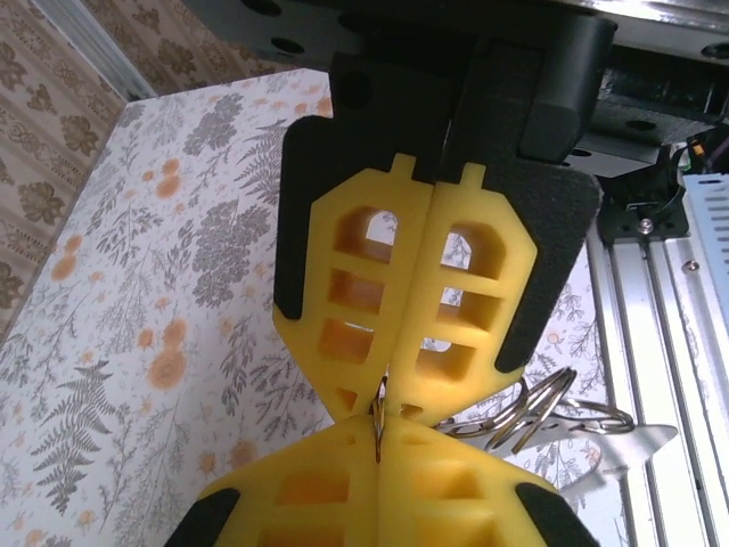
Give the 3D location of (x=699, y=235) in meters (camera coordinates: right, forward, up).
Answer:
(0.296, 0.392, 0.035)

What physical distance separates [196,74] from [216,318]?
0.532m

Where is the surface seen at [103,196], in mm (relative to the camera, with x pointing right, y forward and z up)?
(-403, 669, 118)

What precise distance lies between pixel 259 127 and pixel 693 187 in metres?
0.536

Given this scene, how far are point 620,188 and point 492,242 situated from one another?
41.1 cm

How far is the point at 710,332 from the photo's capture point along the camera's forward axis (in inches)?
13.86

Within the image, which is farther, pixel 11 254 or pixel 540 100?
pixel 11 254

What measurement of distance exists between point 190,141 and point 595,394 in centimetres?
63.1

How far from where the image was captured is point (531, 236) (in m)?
0.077

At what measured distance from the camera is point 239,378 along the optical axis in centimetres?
45.1

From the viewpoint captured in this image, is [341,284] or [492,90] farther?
[341,284]

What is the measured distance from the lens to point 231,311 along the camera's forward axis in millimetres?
495

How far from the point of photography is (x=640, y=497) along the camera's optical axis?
31.3 cm

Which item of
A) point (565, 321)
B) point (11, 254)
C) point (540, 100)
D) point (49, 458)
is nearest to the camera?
point (540, 100)

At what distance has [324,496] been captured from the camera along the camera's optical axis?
0.241ft

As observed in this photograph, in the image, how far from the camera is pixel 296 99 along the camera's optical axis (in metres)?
0.650

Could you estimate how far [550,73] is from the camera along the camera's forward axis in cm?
6.7

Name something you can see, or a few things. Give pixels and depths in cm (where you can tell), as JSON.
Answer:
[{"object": "rail", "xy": [661, 319], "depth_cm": 37.1}, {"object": "keyring", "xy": [535, 408]}]
